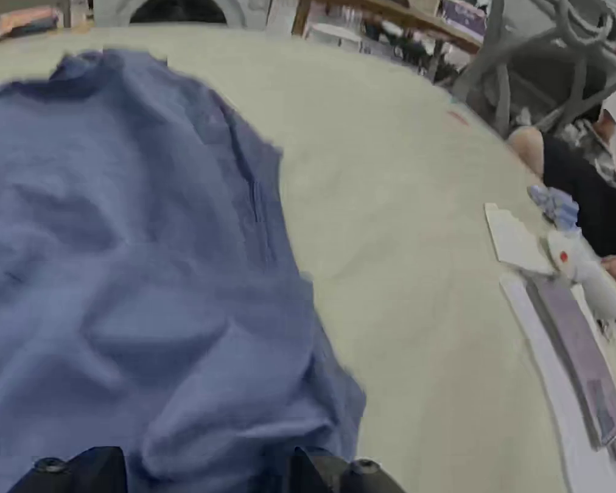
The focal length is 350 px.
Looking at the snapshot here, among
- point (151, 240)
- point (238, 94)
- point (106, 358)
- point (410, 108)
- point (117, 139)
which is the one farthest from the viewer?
point (410, 108)

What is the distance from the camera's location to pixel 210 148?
241 mm

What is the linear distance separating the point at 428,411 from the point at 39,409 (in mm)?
184

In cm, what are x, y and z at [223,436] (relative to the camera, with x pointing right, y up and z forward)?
(-2.7, -6.6, 10.6)

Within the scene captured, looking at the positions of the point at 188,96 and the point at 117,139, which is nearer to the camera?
the point at 117,139

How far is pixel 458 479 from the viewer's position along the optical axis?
0.14 m

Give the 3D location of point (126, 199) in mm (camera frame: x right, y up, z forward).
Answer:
(-107, 31, 188)

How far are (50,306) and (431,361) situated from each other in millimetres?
201

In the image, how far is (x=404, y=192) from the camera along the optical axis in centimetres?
31.6

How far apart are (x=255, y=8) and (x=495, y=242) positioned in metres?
1.11

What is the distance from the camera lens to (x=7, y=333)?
4.22 inches

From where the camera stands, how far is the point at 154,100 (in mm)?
250

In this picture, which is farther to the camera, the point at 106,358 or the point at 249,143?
the point at 249,143

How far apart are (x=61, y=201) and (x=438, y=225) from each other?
287 mm

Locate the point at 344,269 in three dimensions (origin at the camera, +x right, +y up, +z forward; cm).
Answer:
(2.3, -1.4, 21.6)

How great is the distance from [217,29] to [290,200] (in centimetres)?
73.7

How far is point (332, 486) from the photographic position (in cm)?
7.6

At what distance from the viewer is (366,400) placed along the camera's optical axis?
15.7 cm

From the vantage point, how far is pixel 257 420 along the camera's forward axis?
116mm

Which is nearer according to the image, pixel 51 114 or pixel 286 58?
pixel 51 114

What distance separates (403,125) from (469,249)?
248 millimetres

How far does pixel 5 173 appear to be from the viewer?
7.15 inches

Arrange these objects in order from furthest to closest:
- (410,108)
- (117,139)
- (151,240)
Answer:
(410,108)
(117,139)
(151,240)
